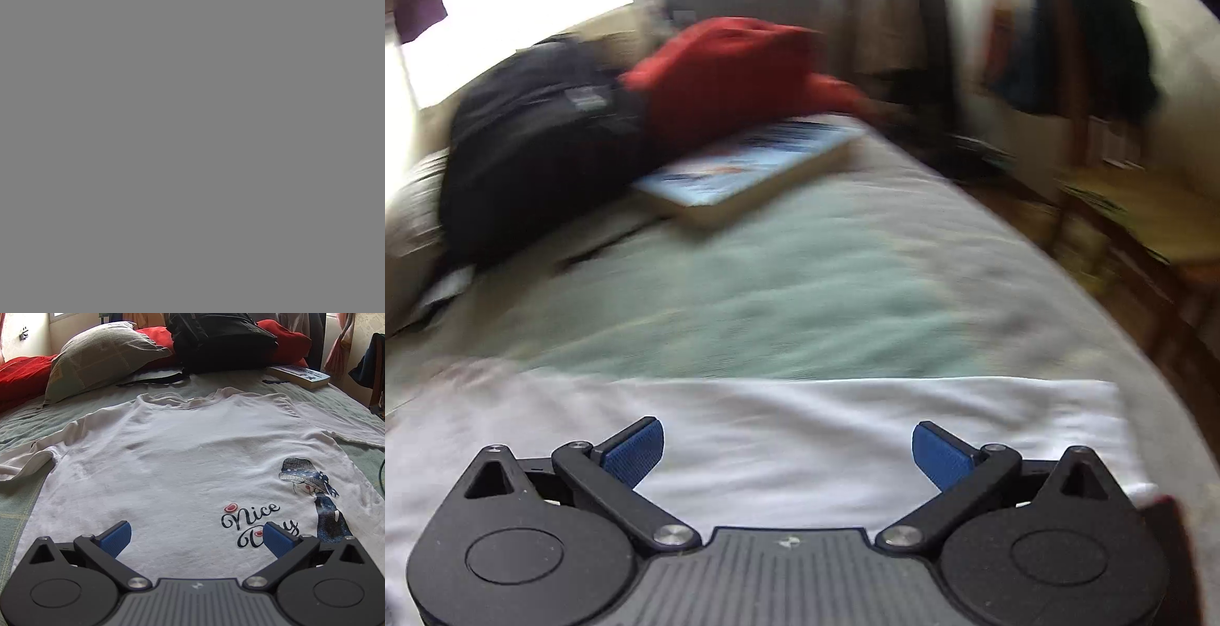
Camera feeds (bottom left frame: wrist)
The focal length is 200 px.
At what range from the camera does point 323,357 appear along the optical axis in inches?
61.85

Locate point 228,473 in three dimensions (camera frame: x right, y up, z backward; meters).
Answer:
(0.042, -0.005, -0.239)

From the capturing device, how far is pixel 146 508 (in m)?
0.202

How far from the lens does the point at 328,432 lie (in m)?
0.299

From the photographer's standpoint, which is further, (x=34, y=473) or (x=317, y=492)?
(x=34, y=473)

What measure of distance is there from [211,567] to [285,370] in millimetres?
735

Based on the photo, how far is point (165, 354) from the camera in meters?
0.582

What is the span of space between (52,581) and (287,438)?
32.8 cm

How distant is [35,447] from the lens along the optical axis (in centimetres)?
28.7

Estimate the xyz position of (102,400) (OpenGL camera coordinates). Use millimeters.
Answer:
(-232, 178, -467)

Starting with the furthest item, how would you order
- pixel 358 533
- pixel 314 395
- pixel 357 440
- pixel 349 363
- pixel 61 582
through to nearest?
pixel 349 363 → pixel 314 395 → pixel 357 440 → pixel 358 533 → pixel 61 582

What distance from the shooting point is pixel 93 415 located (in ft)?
1.096

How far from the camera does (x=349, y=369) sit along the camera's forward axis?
1.300 meters

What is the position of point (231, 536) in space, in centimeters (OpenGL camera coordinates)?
(3.5, -6.1, -17.6)

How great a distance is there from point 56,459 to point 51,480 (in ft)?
0.132

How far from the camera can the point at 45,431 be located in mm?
366

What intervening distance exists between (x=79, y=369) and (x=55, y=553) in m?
0.661

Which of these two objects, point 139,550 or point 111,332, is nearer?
point 139,550

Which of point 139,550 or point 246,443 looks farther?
point 246,443

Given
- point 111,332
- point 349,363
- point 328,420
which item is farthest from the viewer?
point 349,363

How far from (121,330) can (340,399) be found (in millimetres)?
835

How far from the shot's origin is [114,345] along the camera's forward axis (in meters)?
0.546

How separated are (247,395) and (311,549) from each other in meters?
0.416
